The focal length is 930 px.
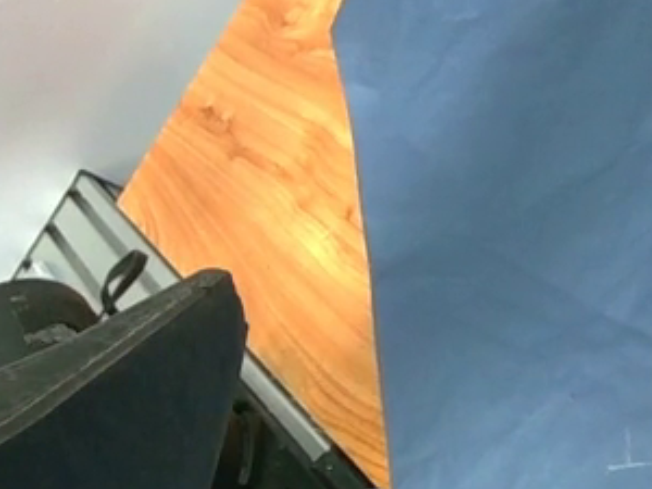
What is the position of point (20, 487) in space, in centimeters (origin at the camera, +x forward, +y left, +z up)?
(9.5, 2.7, -2.2)

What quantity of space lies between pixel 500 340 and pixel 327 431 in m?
0.106

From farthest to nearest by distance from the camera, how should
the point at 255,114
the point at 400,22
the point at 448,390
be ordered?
the point at 255,114, the point at 400,22, the point at 448,390

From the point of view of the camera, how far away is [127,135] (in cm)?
71.7

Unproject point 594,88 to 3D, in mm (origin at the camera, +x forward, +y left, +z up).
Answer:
(390, -116, 68)

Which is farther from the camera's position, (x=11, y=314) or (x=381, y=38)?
(x=381, y=38)

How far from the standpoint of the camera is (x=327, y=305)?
47.5 cm

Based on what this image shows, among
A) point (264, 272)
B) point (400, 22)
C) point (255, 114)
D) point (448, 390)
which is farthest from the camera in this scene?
point (255, 114)

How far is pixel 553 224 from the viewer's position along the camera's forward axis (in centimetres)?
38.2

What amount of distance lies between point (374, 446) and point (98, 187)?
1.176ft

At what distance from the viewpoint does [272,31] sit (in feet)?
1.981

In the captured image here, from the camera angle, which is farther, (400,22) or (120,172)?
(120,172)

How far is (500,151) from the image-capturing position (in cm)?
41.6

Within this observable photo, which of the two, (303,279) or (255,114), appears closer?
(303,279)

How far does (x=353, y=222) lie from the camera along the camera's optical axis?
1.582 feet

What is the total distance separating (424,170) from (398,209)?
0.073ft

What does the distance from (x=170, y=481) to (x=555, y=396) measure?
0.812ft

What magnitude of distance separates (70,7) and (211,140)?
0.145m

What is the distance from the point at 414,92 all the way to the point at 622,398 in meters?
0.197

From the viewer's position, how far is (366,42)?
1.603 feet

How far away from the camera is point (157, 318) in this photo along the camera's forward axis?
12.8 centimetres

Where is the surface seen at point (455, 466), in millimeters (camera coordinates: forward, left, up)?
(367, -51, -86)

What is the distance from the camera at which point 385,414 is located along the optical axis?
15.75 inches
